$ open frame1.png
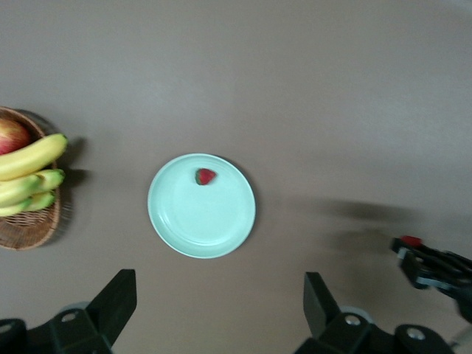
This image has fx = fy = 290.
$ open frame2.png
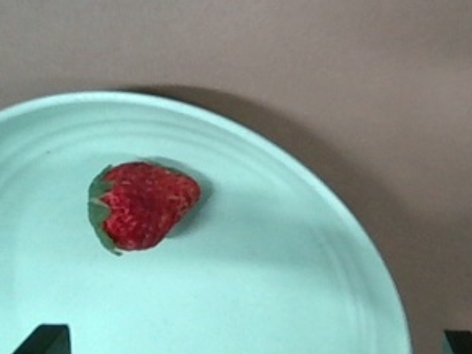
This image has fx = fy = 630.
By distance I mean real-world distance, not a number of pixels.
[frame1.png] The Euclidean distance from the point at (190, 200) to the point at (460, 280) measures 422 mm.
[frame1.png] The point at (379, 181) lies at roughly 509 mm from the camera.
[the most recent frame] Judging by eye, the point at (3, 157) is 236 mm from the camera.
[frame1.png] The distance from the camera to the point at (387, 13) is 456 mm.
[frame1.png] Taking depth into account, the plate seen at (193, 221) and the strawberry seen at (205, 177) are 99 mm apart.
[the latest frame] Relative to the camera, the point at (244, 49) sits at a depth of 214 mm.
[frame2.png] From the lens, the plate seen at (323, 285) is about 232 mm away.
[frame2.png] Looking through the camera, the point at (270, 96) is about 218 mm away.
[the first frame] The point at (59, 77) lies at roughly 526 mm from the camera.
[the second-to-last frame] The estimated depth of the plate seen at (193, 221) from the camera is 552 mm.
